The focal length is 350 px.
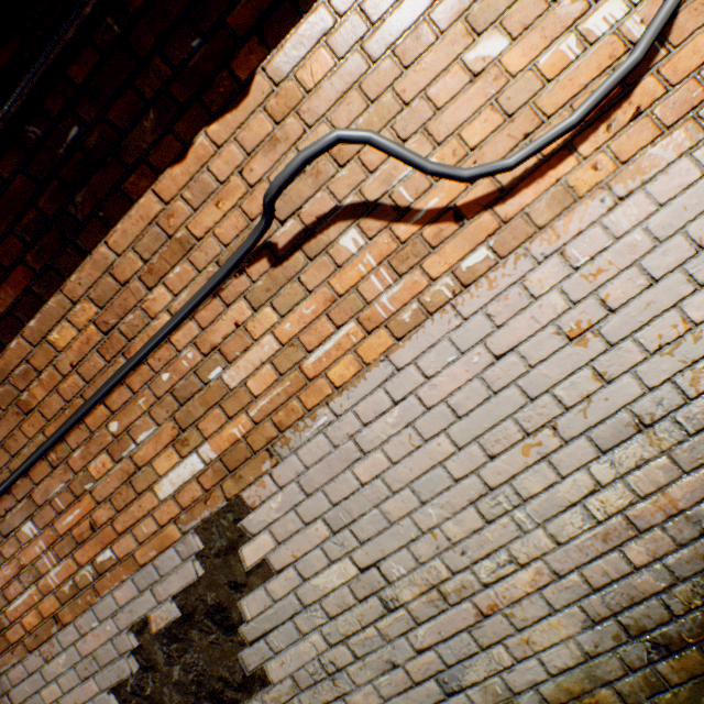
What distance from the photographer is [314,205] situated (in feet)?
4.51

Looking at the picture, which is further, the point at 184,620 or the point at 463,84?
the point at 184,620

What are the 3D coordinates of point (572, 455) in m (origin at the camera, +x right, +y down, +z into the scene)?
(0.77, 0.36, 1.24)

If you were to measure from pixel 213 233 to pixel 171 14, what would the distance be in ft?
2.39

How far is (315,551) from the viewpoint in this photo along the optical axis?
1479 mm

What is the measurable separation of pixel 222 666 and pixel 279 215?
2009 millimetres

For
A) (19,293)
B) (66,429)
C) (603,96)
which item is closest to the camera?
(603,96)

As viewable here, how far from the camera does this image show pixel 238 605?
157 centimetres

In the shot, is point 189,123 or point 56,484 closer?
point 189,123

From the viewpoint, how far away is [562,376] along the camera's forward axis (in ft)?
4.04

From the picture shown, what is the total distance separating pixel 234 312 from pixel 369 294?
58 centimetres

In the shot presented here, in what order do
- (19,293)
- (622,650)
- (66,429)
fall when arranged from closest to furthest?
(622,650) < (19,293) < (66,429)

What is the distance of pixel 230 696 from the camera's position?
1.60 meters

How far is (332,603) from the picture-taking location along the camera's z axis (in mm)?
1470

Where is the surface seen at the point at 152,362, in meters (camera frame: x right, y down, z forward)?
(-0.90, 0.05, 1.58)

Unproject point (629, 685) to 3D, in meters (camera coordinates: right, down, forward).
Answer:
(0.96, 1.15, 1.21)

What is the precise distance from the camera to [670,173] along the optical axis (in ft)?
3.72

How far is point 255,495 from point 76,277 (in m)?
1.23

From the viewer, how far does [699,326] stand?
3.72 ft

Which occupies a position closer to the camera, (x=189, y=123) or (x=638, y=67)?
(x=638, y=67)

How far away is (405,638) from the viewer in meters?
1.40

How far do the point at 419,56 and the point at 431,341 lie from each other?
101 centimetres

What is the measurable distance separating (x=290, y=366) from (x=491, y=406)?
0.79 metres
